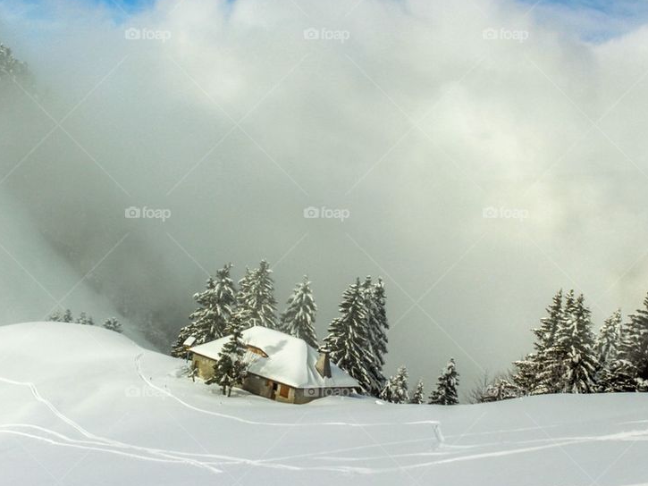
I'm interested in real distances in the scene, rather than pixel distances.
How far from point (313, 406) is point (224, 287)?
23259 mm

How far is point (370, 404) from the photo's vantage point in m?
31.3

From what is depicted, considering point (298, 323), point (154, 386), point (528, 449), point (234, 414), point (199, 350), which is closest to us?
point (528, 449)

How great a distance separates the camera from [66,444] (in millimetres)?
22099

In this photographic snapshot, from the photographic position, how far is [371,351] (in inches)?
1894

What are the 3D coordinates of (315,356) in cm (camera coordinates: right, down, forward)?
(-66, 892, 4336)

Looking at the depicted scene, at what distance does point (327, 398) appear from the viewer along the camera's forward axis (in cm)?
3855

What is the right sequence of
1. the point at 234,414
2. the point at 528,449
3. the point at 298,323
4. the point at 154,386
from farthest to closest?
the point at 298,323
the point at 154,386
the point at 234,414
the point at 528,449

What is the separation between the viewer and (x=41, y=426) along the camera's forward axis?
24.7 metres

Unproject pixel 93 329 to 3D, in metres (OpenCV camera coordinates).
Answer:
(-22.31, 8.37, 52.61)

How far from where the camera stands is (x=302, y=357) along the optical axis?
41109mm

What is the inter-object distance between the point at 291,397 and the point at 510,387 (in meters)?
23.5

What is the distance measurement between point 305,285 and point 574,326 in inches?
927

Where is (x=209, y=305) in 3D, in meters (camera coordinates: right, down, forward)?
(-10.87, 6.01, 51.88)

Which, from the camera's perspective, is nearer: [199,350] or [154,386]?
[154,386]

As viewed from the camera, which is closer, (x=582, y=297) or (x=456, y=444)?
(x=456, y=444)

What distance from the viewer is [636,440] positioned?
49.7 ft

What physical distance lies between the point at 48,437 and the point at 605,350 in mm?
48294

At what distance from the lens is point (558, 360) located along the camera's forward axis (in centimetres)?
4281

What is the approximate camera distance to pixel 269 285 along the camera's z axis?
55179 mm

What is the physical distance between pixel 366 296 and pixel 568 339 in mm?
16291

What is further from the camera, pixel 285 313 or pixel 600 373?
pixel 285 313

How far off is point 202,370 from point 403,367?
2943 cm
